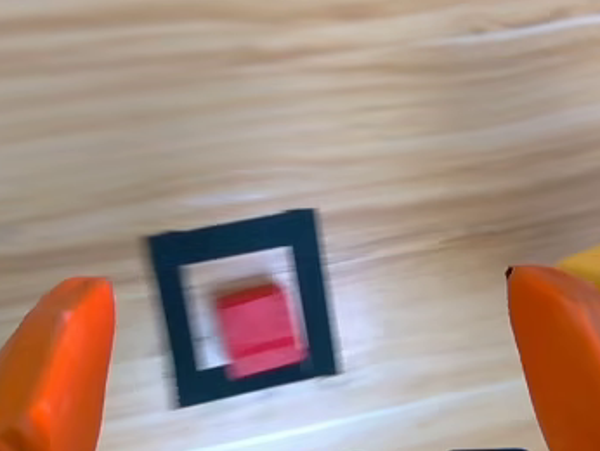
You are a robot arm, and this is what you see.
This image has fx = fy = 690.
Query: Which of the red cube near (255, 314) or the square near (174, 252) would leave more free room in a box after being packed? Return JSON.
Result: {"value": "the red cube"}
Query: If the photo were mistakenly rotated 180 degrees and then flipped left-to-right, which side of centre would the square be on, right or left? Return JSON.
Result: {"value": "left"}
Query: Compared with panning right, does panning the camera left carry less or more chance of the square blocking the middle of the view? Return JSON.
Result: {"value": "more"}
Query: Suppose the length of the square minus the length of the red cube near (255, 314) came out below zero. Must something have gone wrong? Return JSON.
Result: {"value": "yes"}
